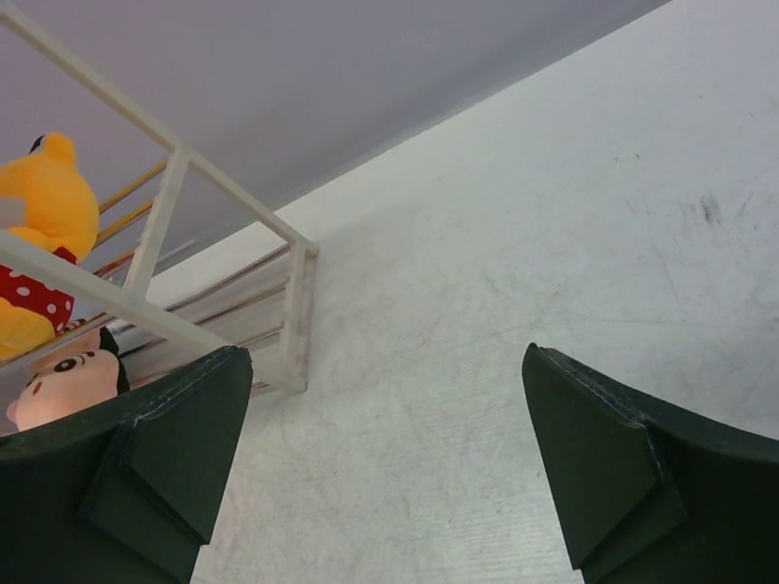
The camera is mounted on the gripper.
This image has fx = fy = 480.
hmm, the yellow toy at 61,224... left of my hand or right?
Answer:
left
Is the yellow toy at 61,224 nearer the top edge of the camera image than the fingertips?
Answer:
yes
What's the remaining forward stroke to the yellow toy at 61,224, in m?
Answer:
0.224
